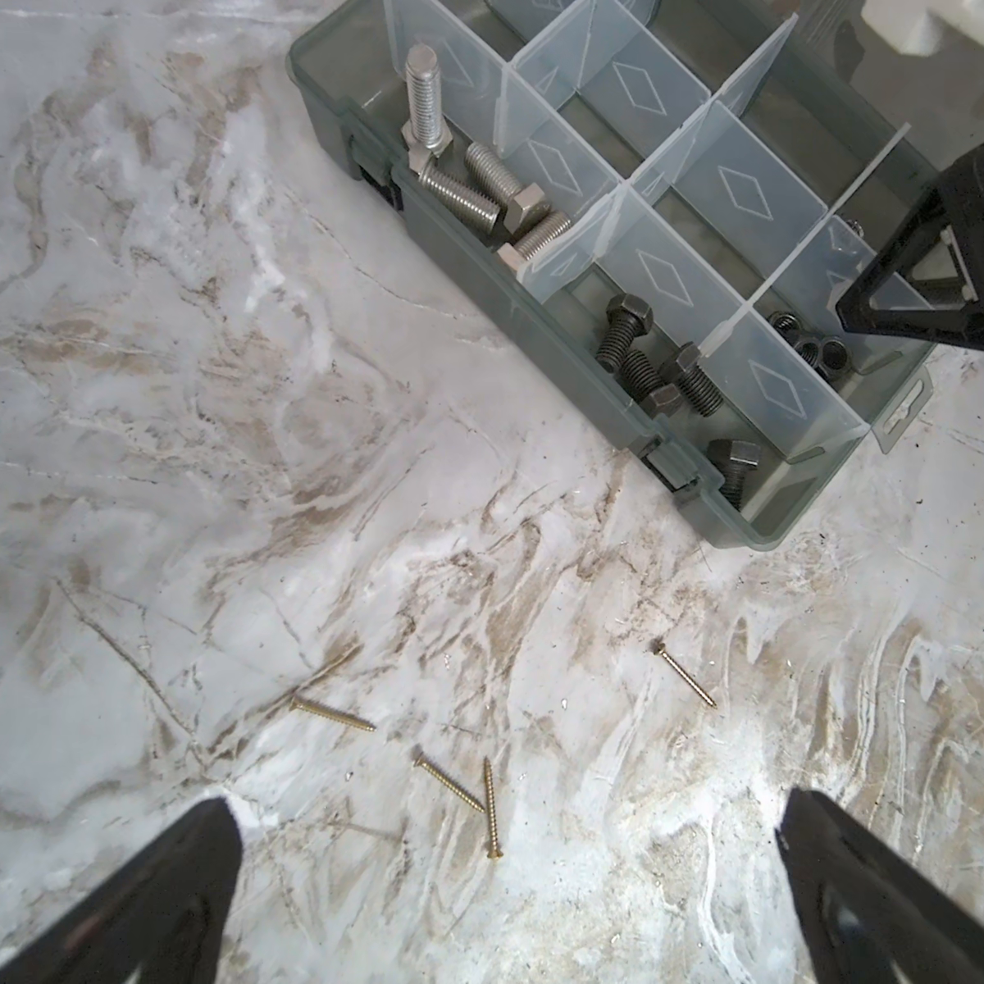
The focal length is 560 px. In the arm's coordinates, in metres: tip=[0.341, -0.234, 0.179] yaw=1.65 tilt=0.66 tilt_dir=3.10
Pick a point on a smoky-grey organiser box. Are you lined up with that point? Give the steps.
Smoky-grey organiser box: pixel (507, 285)
Spot straight below the gripper: (477, 702)
Error right in the image ≈ 0.011 m
Error up in the image ≈ 0.171 m
Image right, in the arm's axes = (cos(yaw), sin(yaw)) = (cos(1.65), sin(1.65)) = (-0.079, 0.997)
Image up, in the arm's axes = (-sin(yaw), cos(yaw)) = (-0.997, -0.079)
Move = error right × image right + error up × image up = 0.011 × (-0.079, 0.997) + 0.171 × (-0.997, -0.079) = (-0.171, -0.003) m
Goal = tip + move = (0.341, -0.234) + (-0.171, -0.003) = (0.170, -0.237) m
Length of the move = √((-0.171)² + (-0.003)²) = 0.171 m
Lined up (within 0.02 m)? 0.171 ≥ 0.02, so no
